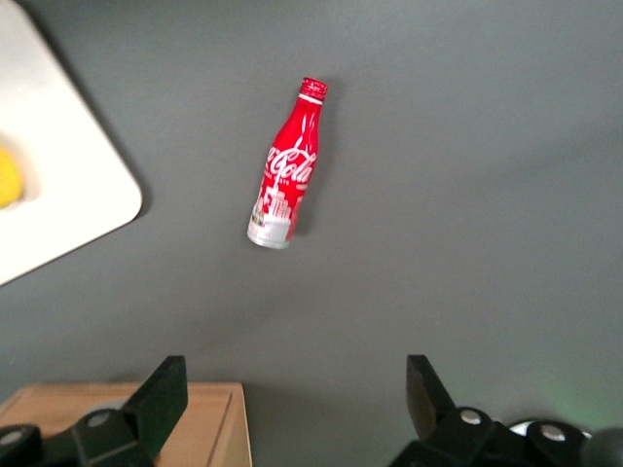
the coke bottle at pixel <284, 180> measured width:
5.0 centimetres.
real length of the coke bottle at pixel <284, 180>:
18.5 centimetres.
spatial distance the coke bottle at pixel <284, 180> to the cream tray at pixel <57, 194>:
26.9 centimetres.
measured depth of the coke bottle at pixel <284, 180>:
39.5 centimetres.
